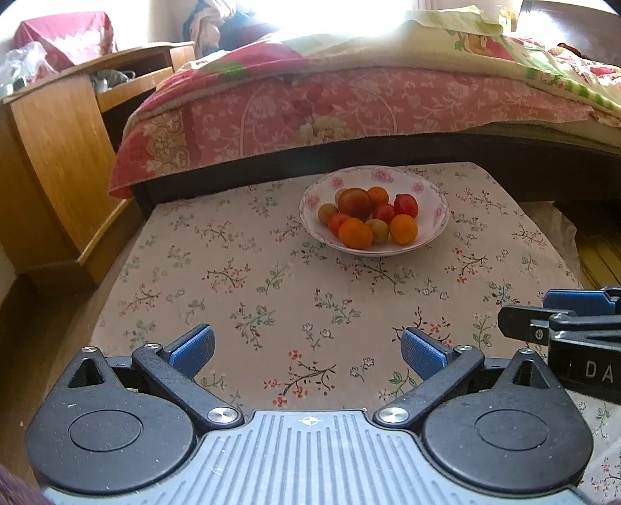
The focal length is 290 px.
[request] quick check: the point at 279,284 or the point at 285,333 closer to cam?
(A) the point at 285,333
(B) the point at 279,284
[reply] A
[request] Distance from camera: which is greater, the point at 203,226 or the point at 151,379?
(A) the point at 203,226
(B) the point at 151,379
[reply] A
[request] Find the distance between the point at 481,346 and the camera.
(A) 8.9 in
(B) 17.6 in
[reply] A
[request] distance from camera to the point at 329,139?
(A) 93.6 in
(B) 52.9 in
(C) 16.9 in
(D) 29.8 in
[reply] C
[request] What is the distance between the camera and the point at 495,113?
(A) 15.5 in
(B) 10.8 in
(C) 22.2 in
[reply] A
